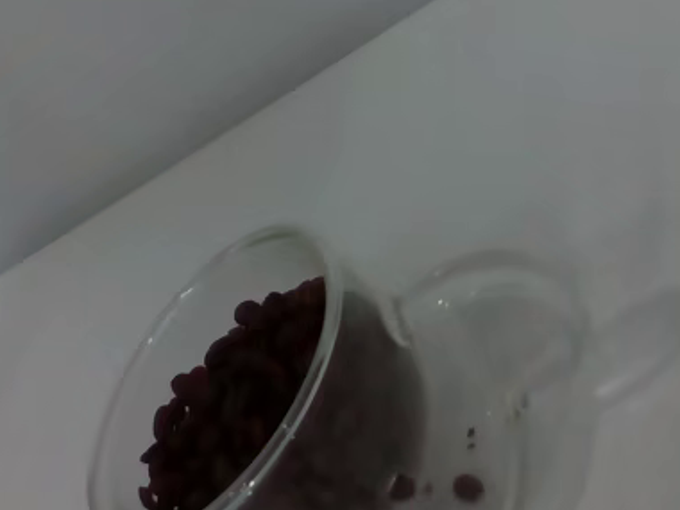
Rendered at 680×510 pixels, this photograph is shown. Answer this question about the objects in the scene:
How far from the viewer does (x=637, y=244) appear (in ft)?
0.838

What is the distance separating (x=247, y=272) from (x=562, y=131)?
108 millimetres

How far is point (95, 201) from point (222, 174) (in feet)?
0.315

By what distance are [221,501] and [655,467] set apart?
0.087m

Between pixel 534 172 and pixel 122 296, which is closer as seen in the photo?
pixel 534 172

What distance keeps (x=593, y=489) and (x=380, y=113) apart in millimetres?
183

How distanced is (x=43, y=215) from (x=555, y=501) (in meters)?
0.339

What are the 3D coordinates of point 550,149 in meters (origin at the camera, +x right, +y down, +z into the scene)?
(0.058, -0.029, 0.299)

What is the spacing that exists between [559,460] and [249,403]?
0.218ft

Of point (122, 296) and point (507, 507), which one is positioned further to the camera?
point (122, 296)

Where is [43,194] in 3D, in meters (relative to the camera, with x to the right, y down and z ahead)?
(-0.136, -0.028, 0.493)

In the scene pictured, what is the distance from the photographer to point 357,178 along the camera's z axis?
358mm

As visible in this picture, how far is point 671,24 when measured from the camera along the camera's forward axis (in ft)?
0.968

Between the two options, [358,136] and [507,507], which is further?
[358,136]

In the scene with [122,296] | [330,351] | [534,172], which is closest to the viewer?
[330,351]

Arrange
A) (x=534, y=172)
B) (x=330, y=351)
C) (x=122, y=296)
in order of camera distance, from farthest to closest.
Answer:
(x=122, y=296) → (x=534, y=172) → (x=330, y=351)

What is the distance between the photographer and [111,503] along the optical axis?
209mm

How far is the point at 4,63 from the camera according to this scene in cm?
43.8

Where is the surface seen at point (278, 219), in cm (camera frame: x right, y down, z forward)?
(-2.1, -1.2, 37.5)

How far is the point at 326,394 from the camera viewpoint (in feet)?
0.636

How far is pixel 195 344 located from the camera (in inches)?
9.60

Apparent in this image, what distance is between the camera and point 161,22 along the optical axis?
1.380 feet

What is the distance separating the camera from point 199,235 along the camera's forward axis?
0.404 meters
